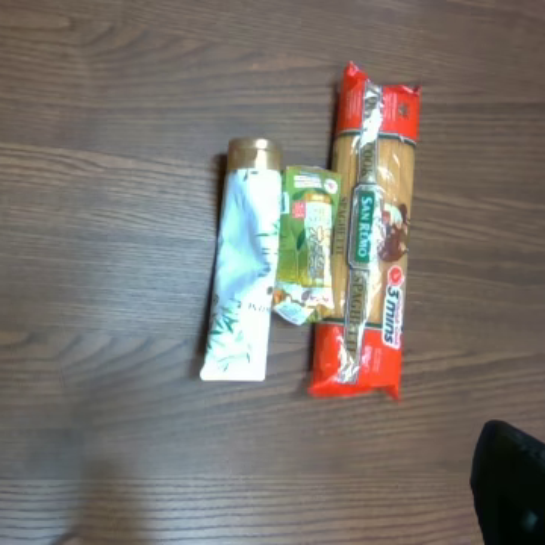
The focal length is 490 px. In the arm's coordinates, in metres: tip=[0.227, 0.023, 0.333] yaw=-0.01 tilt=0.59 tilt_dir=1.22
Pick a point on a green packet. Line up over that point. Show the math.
Green packet: pixel (303, 303)
Where the gripper would land: (115, 347)
Offset right in the picture ≈ 0.158 m
Offset up in the picture ≈ 0.041 m
Picture right, in the arm's axes = (cos(yaw), sin(yaw)) = (cos(-0.01), sin(-0.01)) = (1.000, -0.010)
Picture up, in the arm's axes = (-sin(yaw), cos(yaw)) = (0.010, 1.000)
Move = offset right × picture right + offset up × picture up = 0.158 × (1.000, -0.010) + 0.041 × (0.010, 1.000) = (0.158, 0.039) m
Target = tip + move = (0.227, 0.023) + (0.158, 0.039) = (0.385, 0.062) m
Distance to move = √(0.158² + 0.039²) = 0.163 m
Lined up to begin with (within 0.02 m)? 0.163 ≥ 0.02, so no
